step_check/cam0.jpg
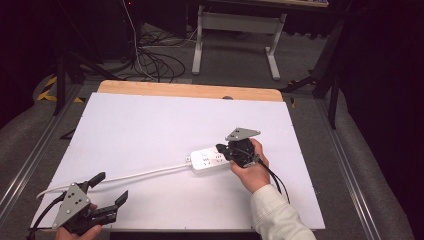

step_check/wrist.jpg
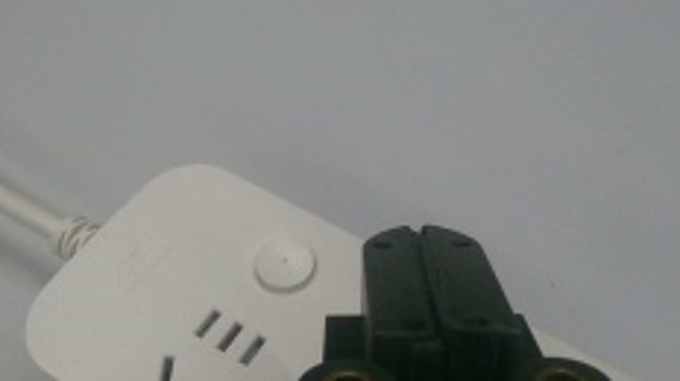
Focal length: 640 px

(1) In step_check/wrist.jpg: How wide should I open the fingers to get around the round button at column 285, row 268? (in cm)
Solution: 1.4 cm
